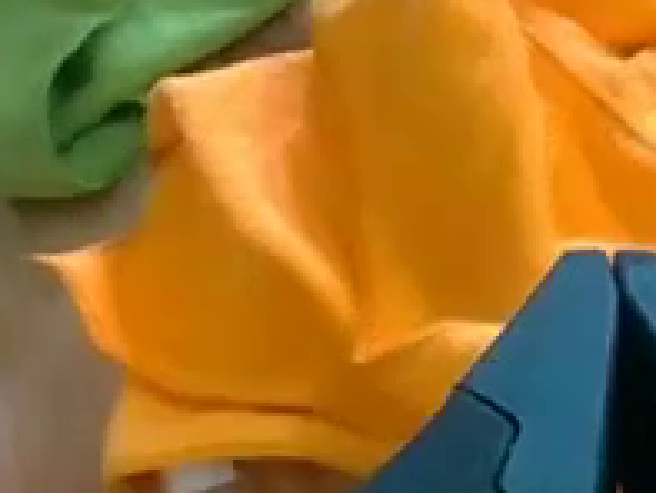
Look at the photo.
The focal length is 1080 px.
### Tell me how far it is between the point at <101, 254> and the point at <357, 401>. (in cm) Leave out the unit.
13.9

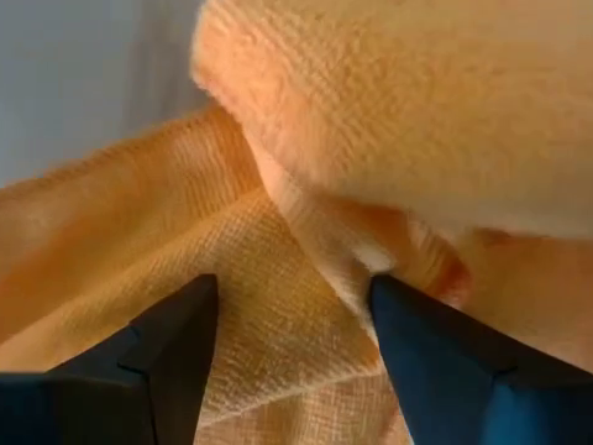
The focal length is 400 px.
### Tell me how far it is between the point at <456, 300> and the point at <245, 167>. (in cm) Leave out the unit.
6.5

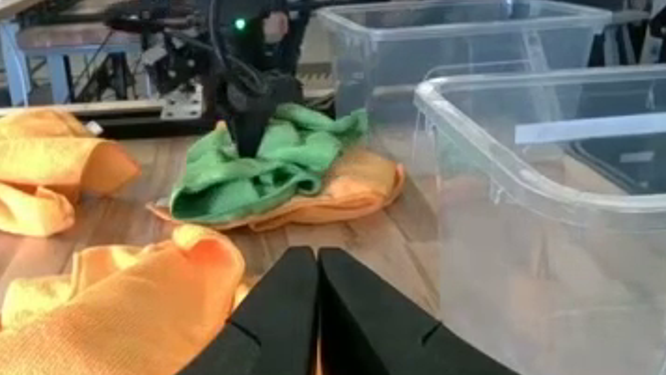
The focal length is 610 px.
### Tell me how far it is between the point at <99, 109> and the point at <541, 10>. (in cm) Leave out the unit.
56.6

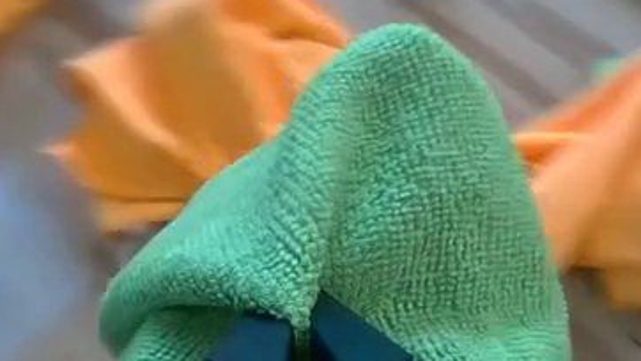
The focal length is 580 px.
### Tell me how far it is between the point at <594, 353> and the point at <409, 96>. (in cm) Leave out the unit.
36.7

